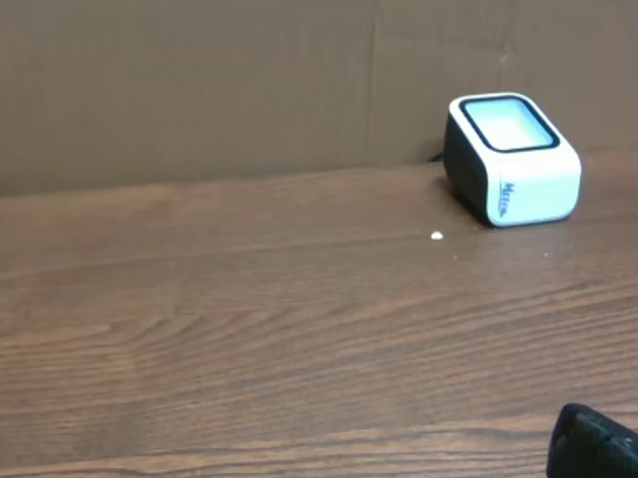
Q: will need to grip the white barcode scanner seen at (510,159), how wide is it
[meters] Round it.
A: 0.12 meters, roughly.
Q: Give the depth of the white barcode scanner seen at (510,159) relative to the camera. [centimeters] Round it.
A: Depth: 47 centimeters.
